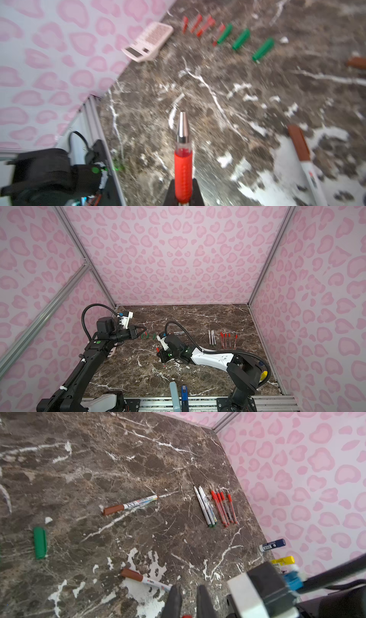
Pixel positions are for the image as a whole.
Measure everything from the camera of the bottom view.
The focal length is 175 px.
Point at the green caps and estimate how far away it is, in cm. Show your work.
Pixel: (40, 539)
Edge pixels: (39, 526), (42, 558)
Span in pixels = √((42 − 39)² + (558 − 526)²) = 32 px
Actual span ≈ 4.3 cm
Depth = focal length × actual span ÷ span in pixels = 175 × 4.3 ÷ 32 = 23.5 cm
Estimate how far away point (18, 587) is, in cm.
22.4
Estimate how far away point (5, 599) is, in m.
0.213
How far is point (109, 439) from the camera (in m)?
0.417
